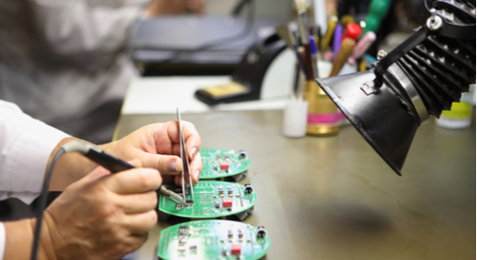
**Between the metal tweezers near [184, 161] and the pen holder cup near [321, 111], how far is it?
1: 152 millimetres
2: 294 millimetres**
2: 294 millimetres

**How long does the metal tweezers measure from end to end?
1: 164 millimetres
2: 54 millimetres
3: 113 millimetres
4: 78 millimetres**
3: 113 millimetres

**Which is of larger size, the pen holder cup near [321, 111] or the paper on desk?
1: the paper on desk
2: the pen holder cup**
1: the paper on desk

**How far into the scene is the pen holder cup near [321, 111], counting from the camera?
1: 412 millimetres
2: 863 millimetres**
2: 863 millimetres

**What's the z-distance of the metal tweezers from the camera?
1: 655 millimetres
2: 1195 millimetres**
1: 655 millimetres

